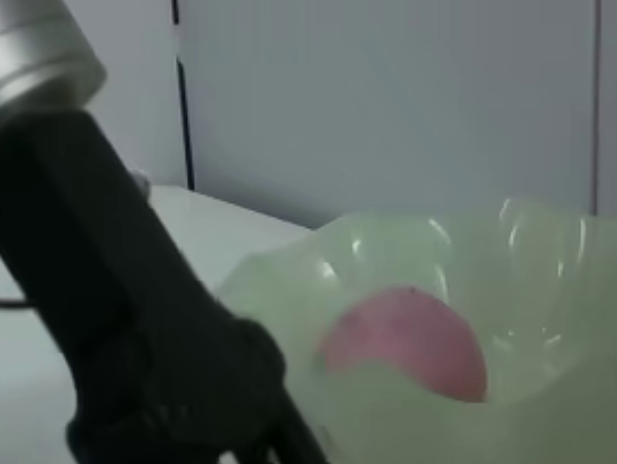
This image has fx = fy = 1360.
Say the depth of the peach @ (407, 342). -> About 0.51 m.
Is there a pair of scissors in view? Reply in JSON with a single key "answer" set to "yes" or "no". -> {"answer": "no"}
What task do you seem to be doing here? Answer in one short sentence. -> I seem to be picking up a pink, rounded object from a pale green bowl or placing it there.
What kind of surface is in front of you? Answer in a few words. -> A plain white surface
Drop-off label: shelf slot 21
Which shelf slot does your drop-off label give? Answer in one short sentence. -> The label gives shelf slot 21.
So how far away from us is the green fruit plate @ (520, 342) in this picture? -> The depth is 0.59 m.
